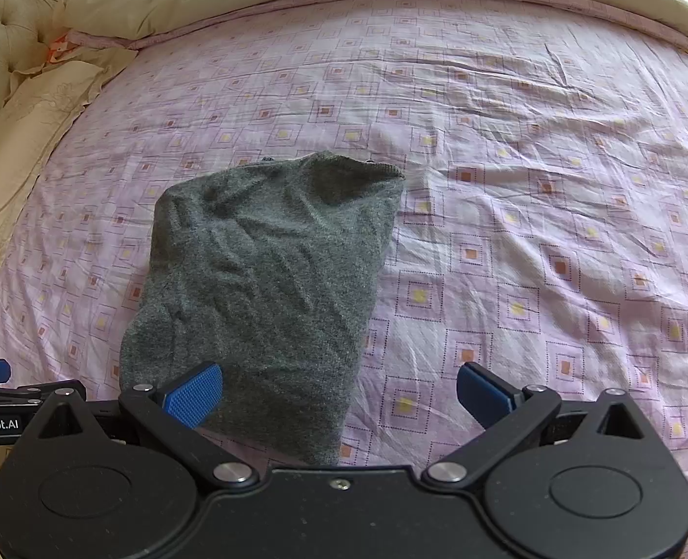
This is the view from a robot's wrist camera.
Subtracting the depth of point (181, 409) from that of point (567, 219) gives 7.6 inches.
The offset in depth of point (511, 73) relative to point (508, 300) is 4.4 inches.
Relative to the camera, point (596, 154) sits at a depth of 12.3 inches.
The straight-line distance between point (181, 409) and point (567, 219) is 13.1 inches.
From the look of it, point (572, 244) is 10.9 inches from the camera.
The actual distance between point (141, 354) and point (508, 300) is close to 11.9 inches.
The picture puts point (141, 354) at a depth of 10.4 inches.
The distance of point (511, 73) from point (596, 154) is about 6.3 inches.
